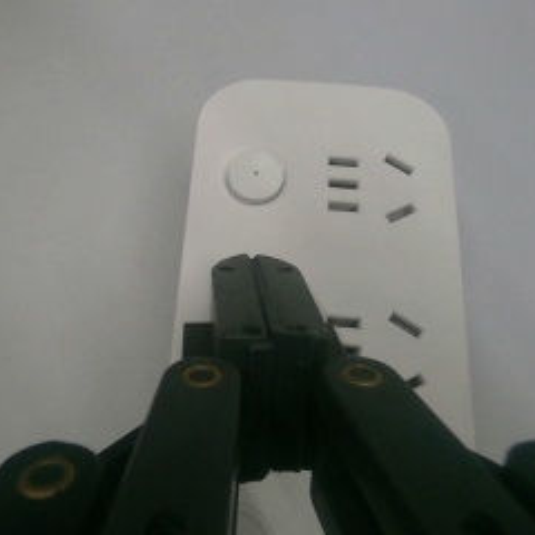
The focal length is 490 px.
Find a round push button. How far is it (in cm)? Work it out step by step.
Location: (255, 174)
Edge pixels: (226, 177), (284, 177)
Apparent size = 284 - 226 = 58 px
Real size ~ 1.4 cm
Depth = focal length * real size / apparent size = 490 * 1.4 / 58 = 11.8 cm
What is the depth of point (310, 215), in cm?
11.8
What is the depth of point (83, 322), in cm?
14.4
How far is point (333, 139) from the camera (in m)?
0.125
